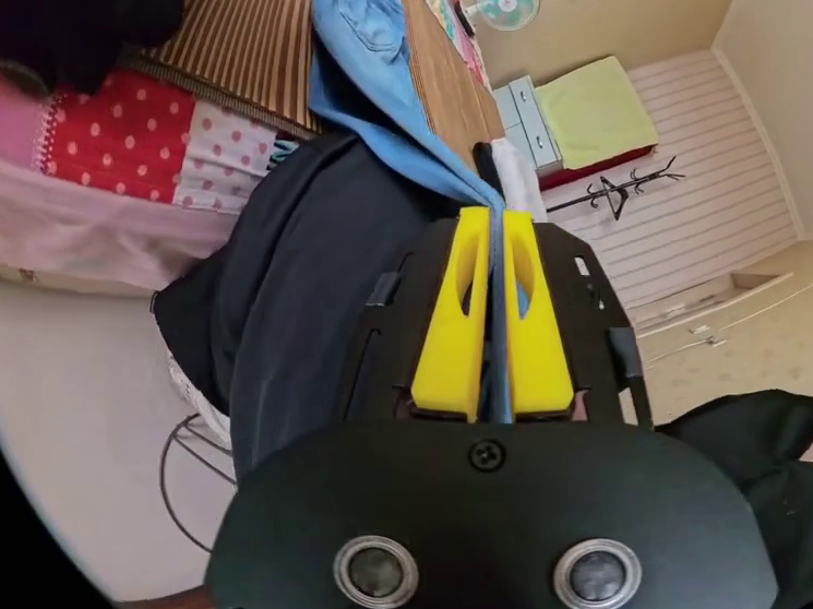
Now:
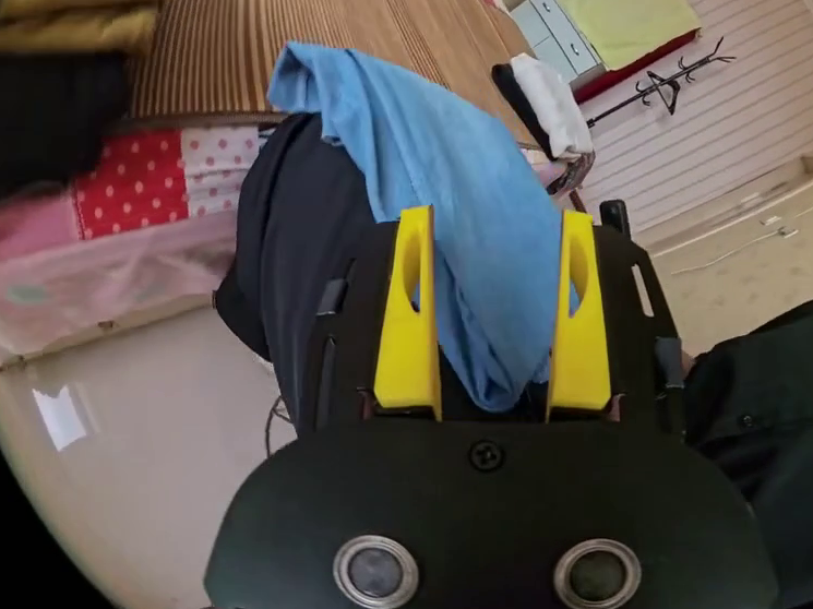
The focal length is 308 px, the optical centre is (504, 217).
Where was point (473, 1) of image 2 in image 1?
[466, 74]
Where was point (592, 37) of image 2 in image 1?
[557, 134]
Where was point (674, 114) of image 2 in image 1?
[619, 219]
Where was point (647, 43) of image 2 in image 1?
[606, 149]
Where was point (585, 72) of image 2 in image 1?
[544, 166]
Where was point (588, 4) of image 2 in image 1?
[561, 103]
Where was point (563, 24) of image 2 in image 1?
[534, 116]
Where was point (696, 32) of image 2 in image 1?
[653, 147]
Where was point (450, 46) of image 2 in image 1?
[447, 113]
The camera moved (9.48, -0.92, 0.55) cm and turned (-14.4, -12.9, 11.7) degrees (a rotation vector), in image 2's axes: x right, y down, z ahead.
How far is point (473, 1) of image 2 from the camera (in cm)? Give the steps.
Same point in image 1: (466, 74)
Lens distortion: too large to triangulate
Depth by eye ≈ 118.6 cm
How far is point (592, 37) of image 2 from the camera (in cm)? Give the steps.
Same point in image 1: (557, 134)
Lens distortion: too large to triangulate
Depth by eye ≈ 272.1 cm
